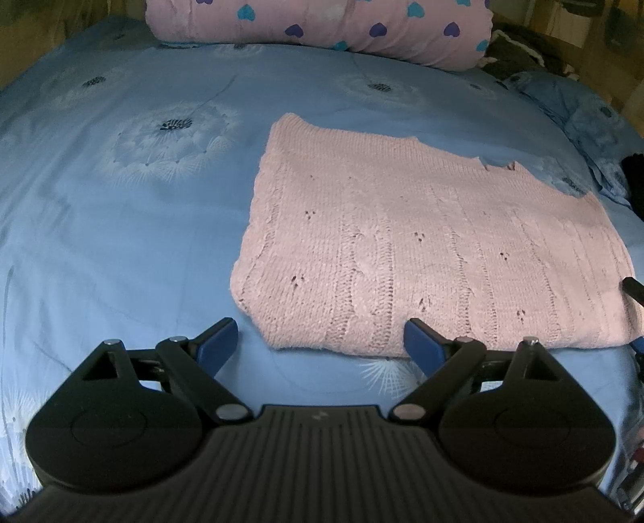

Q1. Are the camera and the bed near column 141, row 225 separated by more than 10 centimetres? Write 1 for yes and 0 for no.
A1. 1

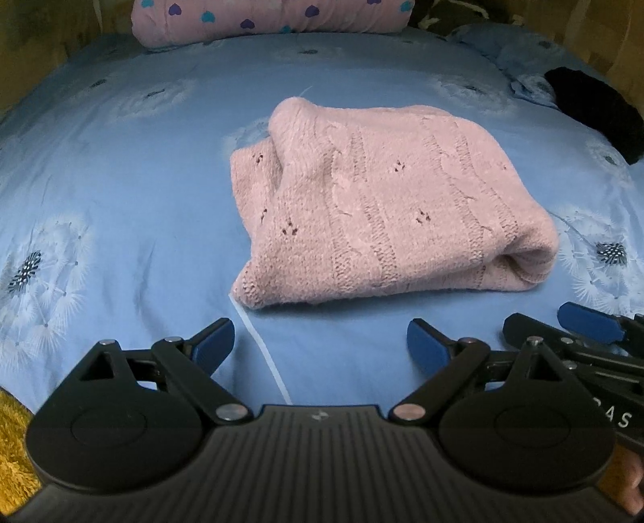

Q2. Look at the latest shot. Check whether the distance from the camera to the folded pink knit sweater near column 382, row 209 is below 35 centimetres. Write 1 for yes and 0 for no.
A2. 1

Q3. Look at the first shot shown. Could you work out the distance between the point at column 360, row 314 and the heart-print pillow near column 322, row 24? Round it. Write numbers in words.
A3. sixty-six centimetres

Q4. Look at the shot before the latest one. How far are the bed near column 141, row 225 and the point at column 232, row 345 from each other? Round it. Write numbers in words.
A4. fourteen centimetres

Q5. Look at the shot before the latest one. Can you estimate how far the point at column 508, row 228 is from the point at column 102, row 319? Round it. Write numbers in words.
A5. thirty-two centimetres

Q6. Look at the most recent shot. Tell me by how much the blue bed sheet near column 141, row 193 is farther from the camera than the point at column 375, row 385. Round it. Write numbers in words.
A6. eleven centimetres

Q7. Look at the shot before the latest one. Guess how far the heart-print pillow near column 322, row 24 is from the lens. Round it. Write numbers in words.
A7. fifty-three centimetres

